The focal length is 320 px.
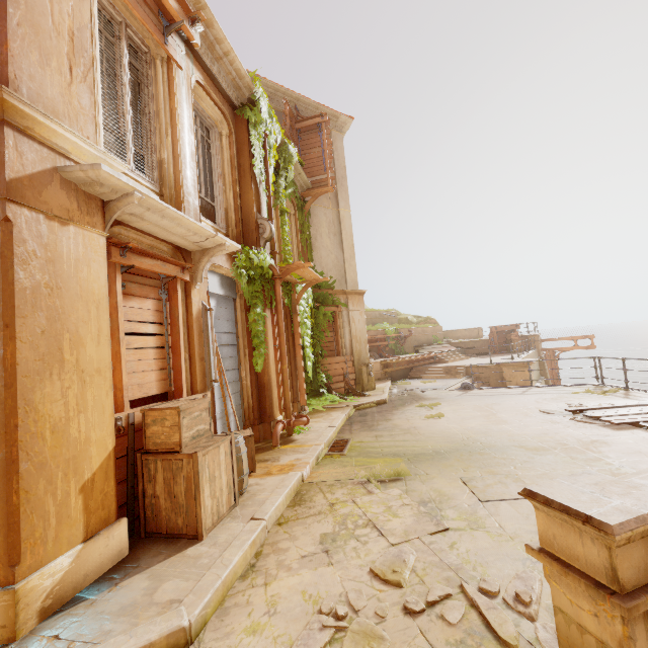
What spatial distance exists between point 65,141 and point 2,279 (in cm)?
162

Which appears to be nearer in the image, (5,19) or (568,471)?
(5,19)

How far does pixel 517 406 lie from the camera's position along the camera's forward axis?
9461 mm

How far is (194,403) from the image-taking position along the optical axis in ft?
13.9

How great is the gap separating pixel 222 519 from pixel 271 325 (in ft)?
17.5

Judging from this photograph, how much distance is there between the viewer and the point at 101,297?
367cm

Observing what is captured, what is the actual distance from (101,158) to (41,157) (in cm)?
65

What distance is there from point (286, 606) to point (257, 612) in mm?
245

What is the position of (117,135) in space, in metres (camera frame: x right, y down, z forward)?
(-3.27, -3.00, 5.15)

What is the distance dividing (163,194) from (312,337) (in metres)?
8.32

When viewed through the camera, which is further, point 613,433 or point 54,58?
point 613,433

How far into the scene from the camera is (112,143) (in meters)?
4.84

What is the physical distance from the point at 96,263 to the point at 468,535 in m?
5.16

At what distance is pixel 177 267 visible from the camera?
5.35m

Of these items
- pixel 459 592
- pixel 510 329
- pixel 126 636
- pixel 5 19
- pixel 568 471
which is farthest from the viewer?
pixel 510 329

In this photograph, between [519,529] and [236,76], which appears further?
[236,76]

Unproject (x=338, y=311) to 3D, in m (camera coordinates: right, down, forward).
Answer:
(0.64, -0.55, 14.19)

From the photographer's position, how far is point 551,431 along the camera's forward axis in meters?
6.89

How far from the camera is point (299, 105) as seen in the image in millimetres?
14148

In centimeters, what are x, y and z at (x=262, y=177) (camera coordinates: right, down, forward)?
(-161, -385, 852)

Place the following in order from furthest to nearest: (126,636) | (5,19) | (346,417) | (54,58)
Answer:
1. (346,417)
2. (54,58)
3. (5,19)
4. (126,636)

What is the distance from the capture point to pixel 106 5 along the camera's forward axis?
5039 mm

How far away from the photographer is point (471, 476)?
5105 millimetres
